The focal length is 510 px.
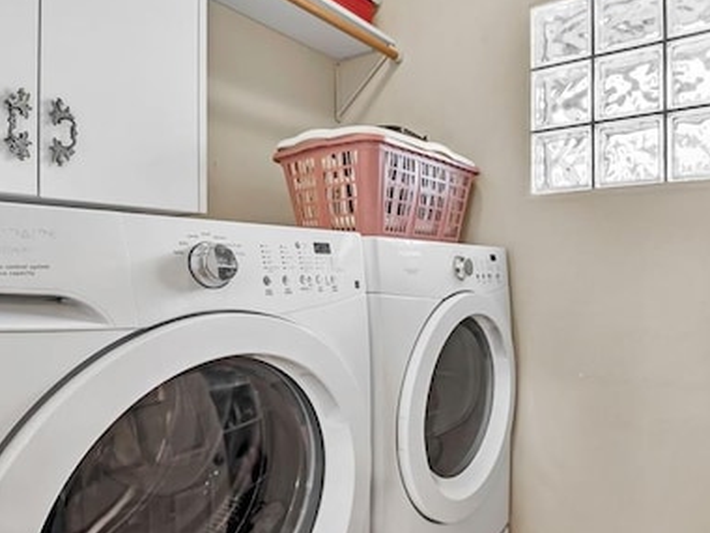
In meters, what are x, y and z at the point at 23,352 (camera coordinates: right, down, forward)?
(-0.35, 0.09, 0.62)

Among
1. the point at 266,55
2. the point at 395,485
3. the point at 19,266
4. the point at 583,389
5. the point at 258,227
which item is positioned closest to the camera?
the point at 19,266

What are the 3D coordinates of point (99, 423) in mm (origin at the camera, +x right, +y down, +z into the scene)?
(-285, 182, 649)

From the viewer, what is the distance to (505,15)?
5.00 ft

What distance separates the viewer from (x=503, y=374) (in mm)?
1405

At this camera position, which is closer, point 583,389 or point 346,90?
point 583,389

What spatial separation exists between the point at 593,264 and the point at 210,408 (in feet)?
3.39

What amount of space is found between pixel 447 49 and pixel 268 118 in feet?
2.09

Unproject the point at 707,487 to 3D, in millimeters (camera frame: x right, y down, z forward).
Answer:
(884, 556, 1131)

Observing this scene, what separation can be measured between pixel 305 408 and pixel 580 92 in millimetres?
1151

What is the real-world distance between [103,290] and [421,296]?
0.61m

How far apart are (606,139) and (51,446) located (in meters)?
1.37

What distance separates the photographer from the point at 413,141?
4.20 feet

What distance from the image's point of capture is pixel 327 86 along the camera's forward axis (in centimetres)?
194

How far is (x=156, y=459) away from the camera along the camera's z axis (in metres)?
0.80

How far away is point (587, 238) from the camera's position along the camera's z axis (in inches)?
52.5

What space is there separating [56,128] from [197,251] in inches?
16.5

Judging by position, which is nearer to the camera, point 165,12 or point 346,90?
point 165,12

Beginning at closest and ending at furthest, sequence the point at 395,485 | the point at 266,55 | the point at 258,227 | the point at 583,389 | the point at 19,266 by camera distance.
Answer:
the point at 19,266, the point at 258,227, the point at 395,485, the point at 583,389, the point at 266,55

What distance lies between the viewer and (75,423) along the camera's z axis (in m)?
0.63

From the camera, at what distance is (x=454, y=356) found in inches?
50.5

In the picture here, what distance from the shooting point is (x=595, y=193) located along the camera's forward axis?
1326mm

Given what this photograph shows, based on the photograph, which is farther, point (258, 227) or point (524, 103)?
point (524, 103)
